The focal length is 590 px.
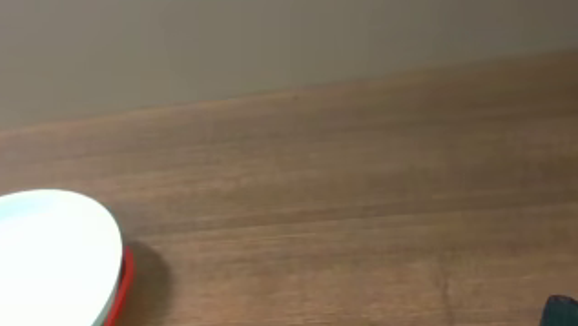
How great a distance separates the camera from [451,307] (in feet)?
1.14

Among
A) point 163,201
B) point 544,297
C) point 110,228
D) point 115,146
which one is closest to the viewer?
point 544,297

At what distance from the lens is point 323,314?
354 mm

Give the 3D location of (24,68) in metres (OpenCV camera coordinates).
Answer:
(-0.285, -0.102, 0.614)

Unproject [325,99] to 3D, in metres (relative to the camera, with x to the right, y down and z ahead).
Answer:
(0.036, -0.065, 0.597)

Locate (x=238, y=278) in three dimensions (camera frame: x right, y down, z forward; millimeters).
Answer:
(-34, 73, 389)

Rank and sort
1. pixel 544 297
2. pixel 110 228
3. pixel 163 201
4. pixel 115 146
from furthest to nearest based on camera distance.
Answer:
pixel 115 146
pixel 163 201
pixel 110 228
pixel 544 297

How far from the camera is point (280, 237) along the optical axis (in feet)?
1.37

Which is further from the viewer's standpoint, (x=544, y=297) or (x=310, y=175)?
(x=310, y=175)

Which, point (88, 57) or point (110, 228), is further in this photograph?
point (88, 57)

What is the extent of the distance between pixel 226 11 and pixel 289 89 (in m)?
0.11

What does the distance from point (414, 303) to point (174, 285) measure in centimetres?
15.1

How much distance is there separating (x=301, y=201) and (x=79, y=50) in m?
0.31

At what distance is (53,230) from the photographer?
421 millimetres

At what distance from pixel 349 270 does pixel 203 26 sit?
0.32 meters

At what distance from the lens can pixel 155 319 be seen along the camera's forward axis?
367 millimetres

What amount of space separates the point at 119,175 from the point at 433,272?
288 mm

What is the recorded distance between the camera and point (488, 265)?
370 millimetres

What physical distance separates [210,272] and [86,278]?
8.0cm

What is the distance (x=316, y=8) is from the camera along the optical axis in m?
0.59

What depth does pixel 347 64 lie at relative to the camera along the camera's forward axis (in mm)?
621

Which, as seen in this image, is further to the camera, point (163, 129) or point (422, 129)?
point (163, 129)

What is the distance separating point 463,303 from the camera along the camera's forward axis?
1.135 ft
